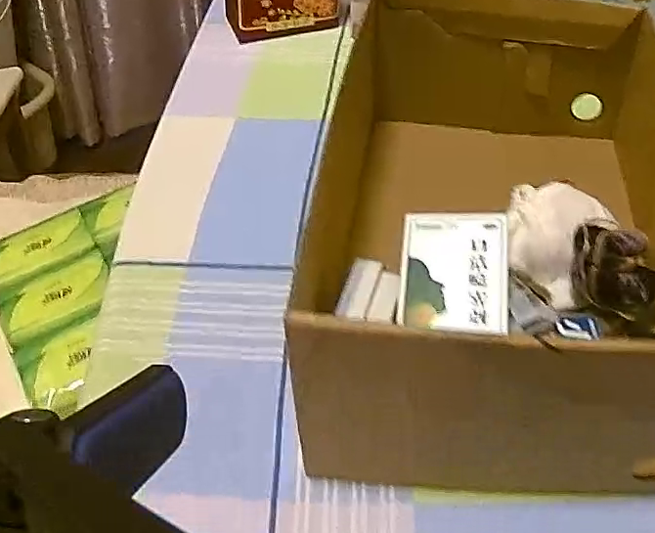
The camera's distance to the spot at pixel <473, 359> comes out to 0.290 m.
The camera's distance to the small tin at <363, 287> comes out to 0.388 m.
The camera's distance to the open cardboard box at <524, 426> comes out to 0.319 m.
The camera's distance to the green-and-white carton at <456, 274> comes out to 0.373 m.
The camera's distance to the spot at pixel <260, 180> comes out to 0.560 m.
